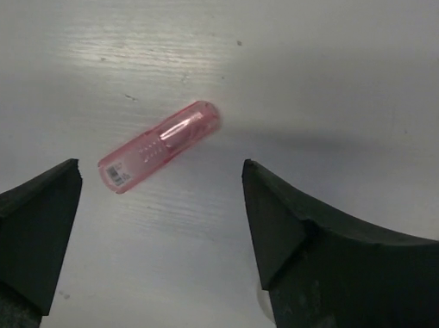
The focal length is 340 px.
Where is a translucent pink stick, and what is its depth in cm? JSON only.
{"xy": [159, 146], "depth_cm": 21.1}
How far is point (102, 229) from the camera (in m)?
0.239
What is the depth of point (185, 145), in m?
0.213
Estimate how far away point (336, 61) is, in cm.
19.6
